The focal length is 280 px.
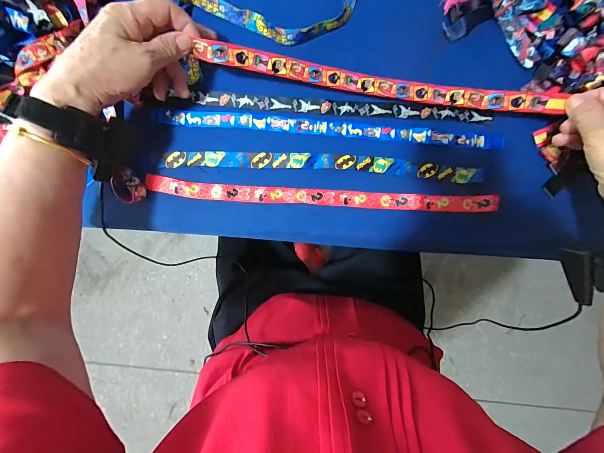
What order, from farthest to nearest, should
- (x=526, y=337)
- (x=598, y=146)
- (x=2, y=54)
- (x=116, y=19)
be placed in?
(x=526, y=337) > (x=2, y=54) > (x=598, y=146) > (x=116, y=19)

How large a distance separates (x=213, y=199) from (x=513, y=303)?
1257 millimetres

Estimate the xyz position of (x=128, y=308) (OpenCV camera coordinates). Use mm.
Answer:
(-660, 312, 1080)

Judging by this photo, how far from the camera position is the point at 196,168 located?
1.186 feet

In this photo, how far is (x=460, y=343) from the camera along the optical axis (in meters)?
1.116

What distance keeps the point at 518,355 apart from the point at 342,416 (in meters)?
1.268

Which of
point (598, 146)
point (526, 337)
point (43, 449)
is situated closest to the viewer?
point (43, 449)

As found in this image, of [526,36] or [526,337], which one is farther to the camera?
[526,337]

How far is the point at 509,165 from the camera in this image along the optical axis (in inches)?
14.60

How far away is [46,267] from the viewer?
0.825 feet

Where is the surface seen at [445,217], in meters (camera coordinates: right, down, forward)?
(0.189, -0.012, 0.373)

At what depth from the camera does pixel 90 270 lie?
1075 mm

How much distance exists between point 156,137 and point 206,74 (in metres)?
0.102

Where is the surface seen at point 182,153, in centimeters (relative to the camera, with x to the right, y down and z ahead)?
(-15.3, -9.4, 36.2)

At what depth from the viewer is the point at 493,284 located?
45.03 inches

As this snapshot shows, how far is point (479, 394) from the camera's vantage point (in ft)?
3.644

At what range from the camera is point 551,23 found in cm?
36.5

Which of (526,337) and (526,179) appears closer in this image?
(526,179)

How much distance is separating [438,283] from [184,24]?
1134mm

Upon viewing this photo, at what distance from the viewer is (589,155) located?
28.6 cm

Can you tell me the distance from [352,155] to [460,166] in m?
0.143

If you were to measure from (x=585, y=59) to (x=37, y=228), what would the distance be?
0.609 metres
